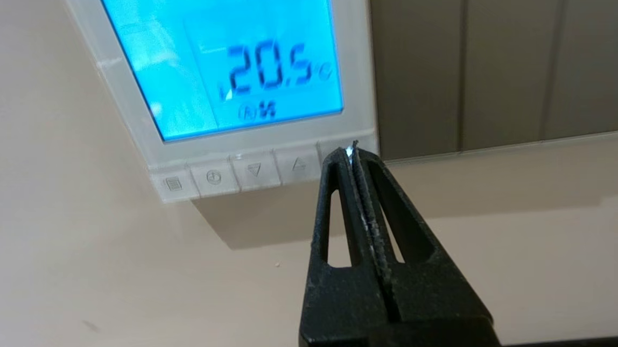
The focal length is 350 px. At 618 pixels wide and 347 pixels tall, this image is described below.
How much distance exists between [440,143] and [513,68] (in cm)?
3.1

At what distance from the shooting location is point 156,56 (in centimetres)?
10.4

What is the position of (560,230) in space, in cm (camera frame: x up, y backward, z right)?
(-2.7, -16.4, 11.9)

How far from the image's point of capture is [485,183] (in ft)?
0.490

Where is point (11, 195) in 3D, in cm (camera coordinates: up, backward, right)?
(-0.9, -14.8, -12.9)

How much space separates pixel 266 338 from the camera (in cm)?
20.1

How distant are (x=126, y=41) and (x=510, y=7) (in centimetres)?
11.2

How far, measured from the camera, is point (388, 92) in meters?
0.113

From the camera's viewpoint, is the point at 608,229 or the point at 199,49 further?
the point at 608,229

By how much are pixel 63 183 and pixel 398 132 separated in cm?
13.9

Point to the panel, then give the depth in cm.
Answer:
(121, 92), 10.8 cm

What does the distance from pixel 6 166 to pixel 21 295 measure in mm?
83

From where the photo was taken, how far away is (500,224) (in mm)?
161

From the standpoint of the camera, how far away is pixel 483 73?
110 millimetres

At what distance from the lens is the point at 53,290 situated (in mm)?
178

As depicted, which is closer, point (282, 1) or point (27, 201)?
point (282, 1)

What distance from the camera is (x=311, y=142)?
0.389 feet
